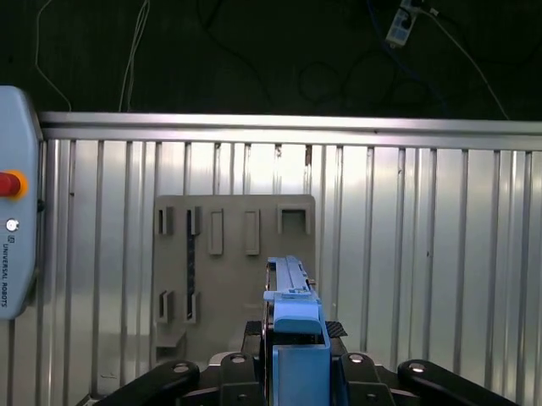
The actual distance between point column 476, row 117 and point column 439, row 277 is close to 3 feet.
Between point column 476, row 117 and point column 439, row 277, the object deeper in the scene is point column 476, row 117.
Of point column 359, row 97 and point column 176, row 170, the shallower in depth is point column 176, row 170.
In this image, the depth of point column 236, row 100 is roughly 4 feet.
